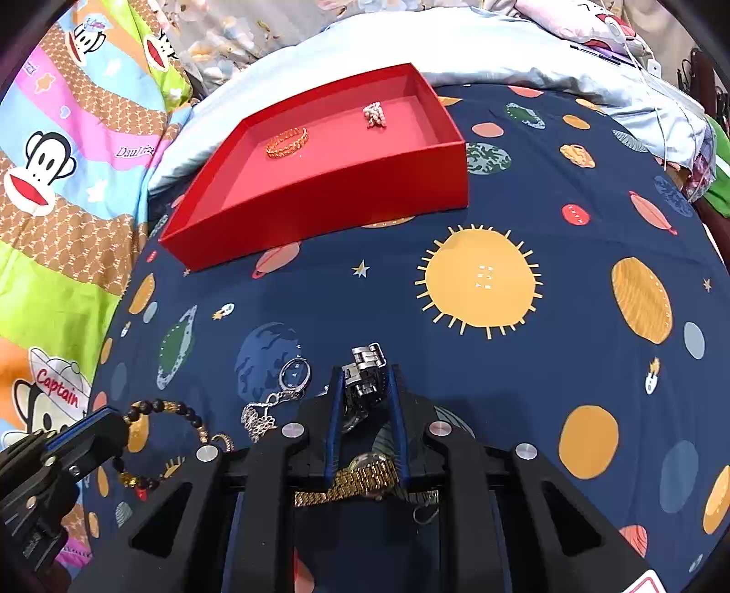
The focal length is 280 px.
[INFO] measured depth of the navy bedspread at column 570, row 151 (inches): 6.8
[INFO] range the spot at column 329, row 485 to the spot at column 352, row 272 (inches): 5.0
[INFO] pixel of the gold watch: column 361, row 479
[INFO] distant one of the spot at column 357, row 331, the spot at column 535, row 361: spot at column 357, row 331
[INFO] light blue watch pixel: Not in frame.
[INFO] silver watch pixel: column 365, row 370
